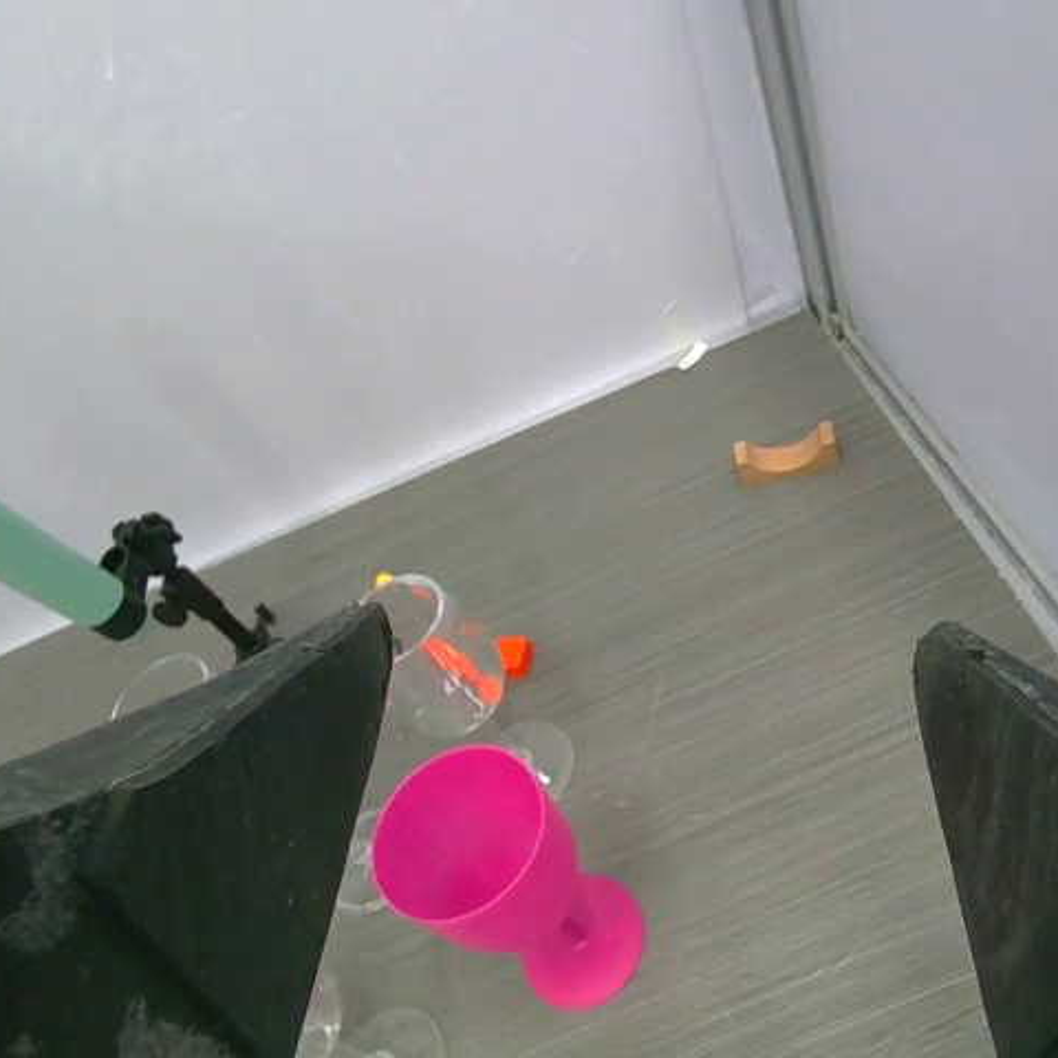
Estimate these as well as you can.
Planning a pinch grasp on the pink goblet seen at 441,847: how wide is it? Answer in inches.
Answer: 2.7 inches
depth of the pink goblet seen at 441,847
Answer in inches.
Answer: 18.5 inches
